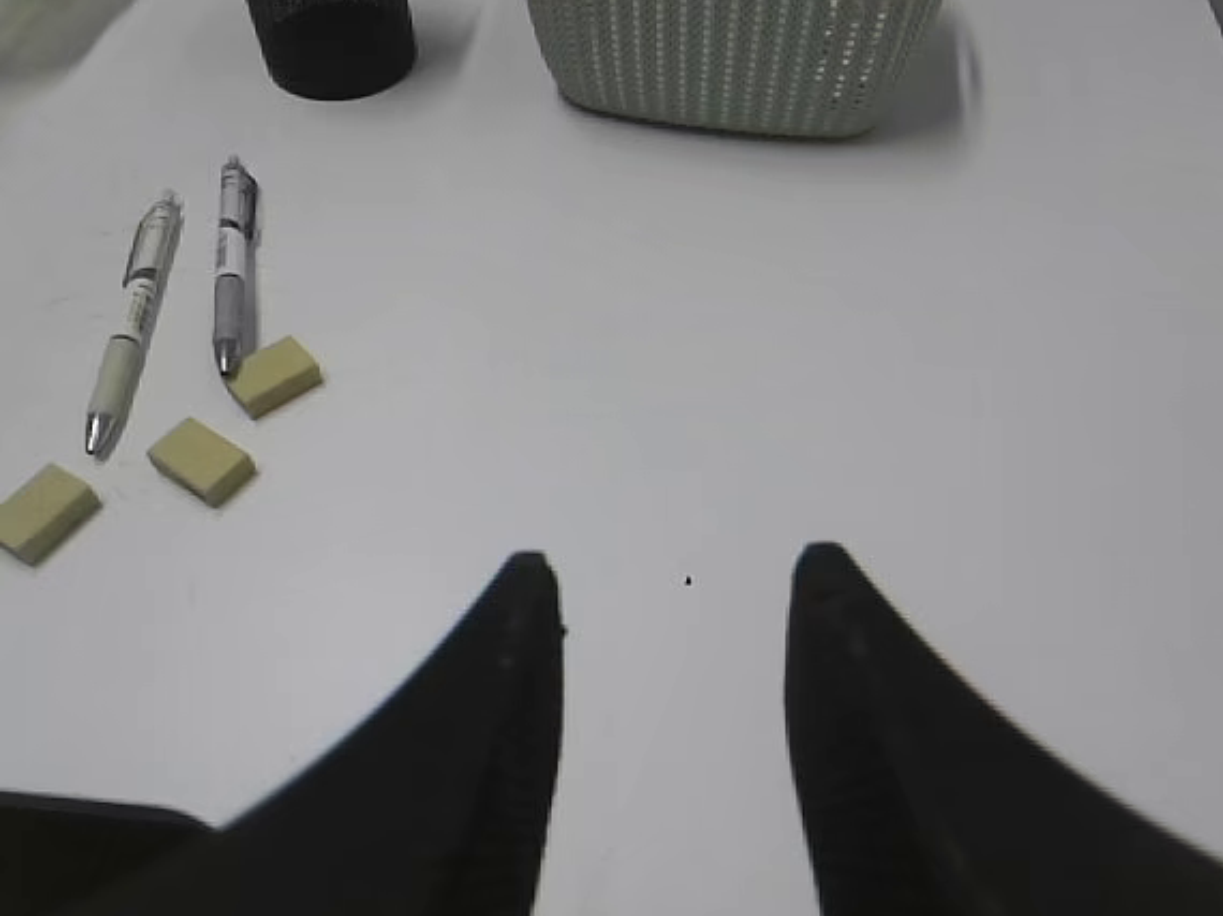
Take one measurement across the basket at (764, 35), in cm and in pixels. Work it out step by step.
Real size: about 17.6 cm
Opposite edges: (537, 37), (919, 37)
Size in pixels = 919 - 537 = 382 px
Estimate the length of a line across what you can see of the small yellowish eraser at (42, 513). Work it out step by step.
Real size: about 2.3 cm
Opposite edges: (20, 490), (64, 537)
Size in pixels = sqrt((64 - 20)^2 + (537 - 490)^2) = 64 px
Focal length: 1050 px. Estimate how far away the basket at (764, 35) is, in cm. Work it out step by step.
Depth = focal length * real size / size in pixels = 1050 * 17.6 / 382 = 48.4 cm
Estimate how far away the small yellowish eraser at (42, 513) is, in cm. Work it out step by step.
Depth = focal length * real size / size in pixels = 1050 * 2.3 / 64 = 37.7 cm
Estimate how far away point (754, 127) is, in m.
0.511
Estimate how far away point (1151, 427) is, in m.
0.416
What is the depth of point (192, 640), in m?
0.347
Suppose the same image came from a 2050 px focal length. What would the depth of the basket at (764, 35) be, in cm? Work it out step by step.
Depth = focal length * real size / size in pixels = 2050 * 17.6 / 382 = 94.5 cm
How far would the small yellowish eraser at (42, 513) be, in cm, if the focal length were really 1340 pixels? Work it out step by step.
Depth = focal length * real size / size in pixels = 1340 * 2.3 / 64 = 48.2 cm
